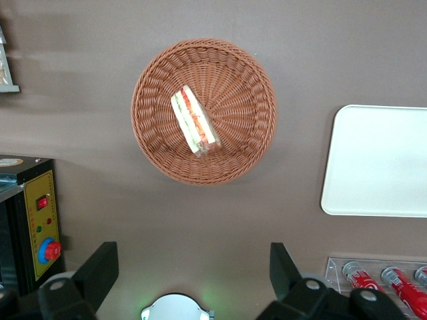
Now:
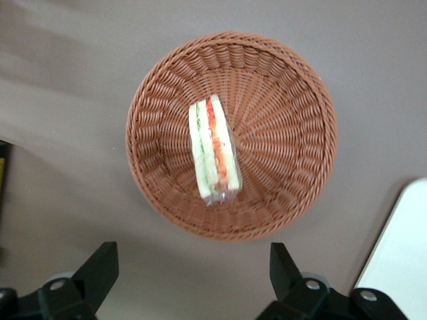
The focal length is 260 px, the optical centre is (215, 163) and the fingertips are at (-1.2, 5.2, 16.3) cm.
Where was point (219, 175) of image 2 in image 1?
[201, 136]
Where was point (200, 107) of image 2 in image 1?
[178, 96]
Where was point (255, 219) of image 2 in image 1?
[236, 163]
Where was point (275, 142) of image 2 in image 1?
[236, 107]
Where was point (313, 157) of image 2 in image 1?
[264, 110]
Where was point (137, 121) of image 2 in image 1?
[138, 117]
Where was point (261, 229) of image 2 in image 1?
[242, 168]
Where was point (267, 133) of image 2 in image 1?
[229, 101]
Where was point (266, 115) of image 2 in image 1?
[224, 89]
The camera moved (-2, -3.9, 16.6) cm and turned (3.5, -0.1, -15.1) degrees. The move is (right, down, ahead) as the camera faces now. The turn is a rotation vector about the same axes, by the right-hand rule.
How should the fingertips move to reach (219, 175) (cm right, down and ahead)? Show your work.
Same point in image 1: (201, 136)
Lens distortion: small
Corrected for the turn = (201, 136) rotated by (-3.5, 0.1, 15.1) degrees = (207, 149)
Shift in y = 149 - 175 = -26 px
Pixels from centre = 149 - 163 = -14 px
Depth = (focal length * move down - pixels from centre * move ahead) / shift = (260 * (-3.9) - (-14) * 16.6) / (-26) = (-1014 - (-232.4)) / (-26) = -781.6 / (-26) = 30.1 cm
Right of the camera = (x - centre x) * depth / focal length = (219 - 215) * 30.1 / 260 = 0.5 cm
Down from the camera = (y - centre y) * depth / focal length = (175 - 163) * 30.1 / 260 = 1.4 cm
From the fingertips = (right, down, depth) - fingertips = (0.5, 1.4, 30.1) - (-1.2, 5.2, 16.3) = (1.7, -3.8, 13.8) cm
Between the fingers? no
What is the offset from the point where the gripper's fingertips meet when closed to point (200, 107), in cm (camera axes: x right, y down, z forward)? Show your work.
Same point in image 1: (178, 96)
Lens distortion: small
Corrected for the turn = (178, 96) rotated by (-3.5, 0.1, 15.1) degrees = (195, 105)
Shift in x = 195 - 200 = -5 px, too small to triangulate
Estimated depth ~ 35.8 cm
Right of the camera = (x - centre x) * depth / focal length = (200 - 215) * 35.8 / 260 = -2.1 cm
Down from the camera = (y - centre y) * depth / focal length = (107 - 163) * 35.8 / 260 = -7.7 cm
From the fingertips = (right, down, depth) - fingertips = (-2.1, -7.7, 35.8) - (-1.2, 5.2, 16.3) = (-0.9, -12.9, 19.5) cm
Between the fingers? no
